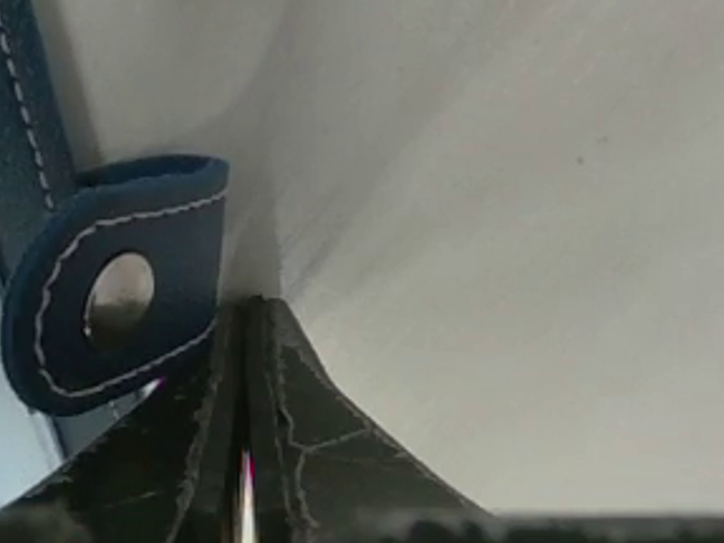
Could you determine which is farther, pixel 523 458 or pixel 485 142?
pixel 523 458

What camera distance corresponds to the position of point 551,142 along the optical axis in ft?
0.47

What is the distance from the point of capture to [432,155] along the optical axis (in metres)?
0.14

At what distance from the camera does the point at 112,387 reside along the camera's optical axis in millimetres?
126

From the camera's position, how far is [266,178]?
13.7 cm

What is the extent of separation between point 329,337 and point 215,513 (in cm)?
7.8

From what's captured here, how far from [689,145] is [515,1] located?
3.8cm

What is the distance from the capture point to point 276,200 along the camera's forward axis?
0.14 metres

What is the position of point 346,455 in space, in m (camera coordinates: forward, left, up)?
(0.092, 0.001, -0.015)

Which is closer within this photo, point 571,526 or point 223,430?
point 571,526

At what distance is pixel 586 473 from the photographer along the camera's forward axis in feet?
0.66

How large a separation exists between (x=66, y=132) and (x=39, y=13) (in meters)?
0.01

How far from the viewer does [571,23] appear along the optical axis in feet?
0.43

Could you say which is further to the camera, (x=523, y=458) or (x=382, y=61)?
(x=523, y=458)

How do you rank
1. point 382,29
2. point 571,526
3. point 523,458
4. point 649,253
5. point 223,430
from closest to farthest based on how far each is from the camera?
1. point 571,526
2. point 223,430
3. point 382,29
4. point 649,253
5. point 523,458

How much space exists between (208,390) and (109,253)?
0.077 feet

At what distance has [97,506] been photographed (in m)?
0.08

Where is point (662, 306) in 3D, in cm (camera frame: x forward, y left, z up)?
(17.4, -4.6, -0.5)

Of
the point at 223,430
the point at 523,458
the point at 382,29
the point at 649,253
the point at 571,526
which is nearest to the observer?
the point at 571,526

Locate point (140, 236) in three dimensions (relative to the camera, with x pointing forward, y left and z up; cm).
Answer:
(12.4, 2.6, 0.4)

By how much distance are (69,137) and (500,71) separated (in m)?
0.05

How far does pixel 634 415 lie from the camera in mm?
193

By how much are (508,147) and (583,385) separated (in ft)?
0.18
